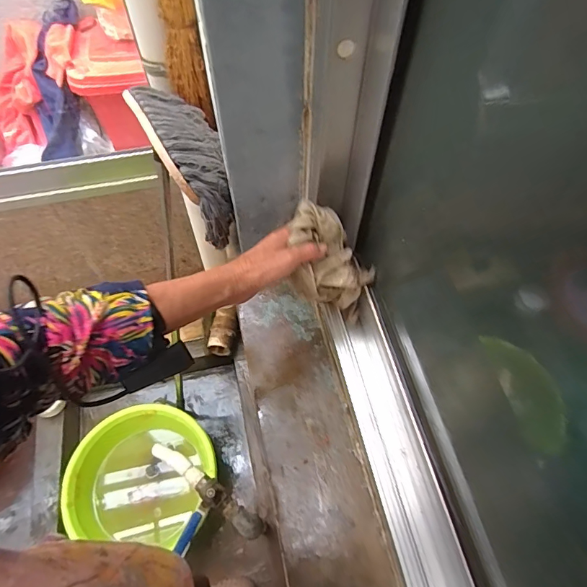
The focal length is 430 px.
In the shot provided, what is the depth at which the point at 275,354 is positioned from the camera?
610 mm

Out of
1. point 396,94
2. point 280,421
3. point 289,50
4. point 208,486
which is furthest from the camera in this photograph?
point 208,486

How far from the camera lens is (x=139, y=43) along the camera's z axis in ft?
2.68

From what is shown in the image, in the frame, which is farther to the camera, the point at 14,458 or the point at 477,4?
the point at 14,458

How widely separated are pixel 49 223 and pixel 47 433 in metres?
0.68

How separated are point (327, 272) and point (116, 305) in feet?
0.77

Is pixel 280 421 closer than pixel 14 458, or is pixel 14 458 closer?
pixel 280 421

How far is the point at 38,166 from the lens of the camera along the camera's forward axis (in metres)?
0.93

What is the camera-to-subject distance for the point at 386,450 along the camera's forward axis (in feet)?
1.67

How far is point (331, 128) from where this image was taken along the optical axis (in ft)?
1.56

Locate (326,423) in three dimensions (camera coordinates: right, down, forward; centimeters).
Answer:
(4.2, 16.8, 55.4)

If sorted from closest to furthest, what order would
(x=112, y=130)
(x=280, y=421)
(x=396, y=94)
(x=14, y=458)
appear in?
1. (x=396, y=94)
2. (x=280, y=421)
3. (x=14, y=458)
4. (x=112, y=130)

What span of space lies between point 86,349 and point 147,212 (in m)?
0.80

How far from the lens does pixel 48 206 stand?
1024mm

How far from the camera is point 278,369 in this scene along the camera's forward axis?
59.8cm

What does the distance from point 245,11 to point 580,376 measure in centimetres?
170.8

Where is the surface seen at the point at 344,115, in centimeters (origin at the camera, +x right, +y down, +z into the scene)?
(5.4, -18.9, 45.8)

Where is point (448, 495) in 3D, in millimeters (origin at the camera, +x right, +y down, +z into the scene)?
(169, 219, 466)

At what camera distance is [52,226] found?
3.514 ft

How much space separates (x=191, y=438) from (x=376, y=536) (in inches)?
36.88

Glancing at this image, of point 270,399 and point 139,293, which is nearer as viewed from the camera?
point 139,293

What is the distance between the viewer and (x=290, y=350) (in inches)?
23.97

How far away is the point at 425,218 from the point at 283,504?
0.39 m
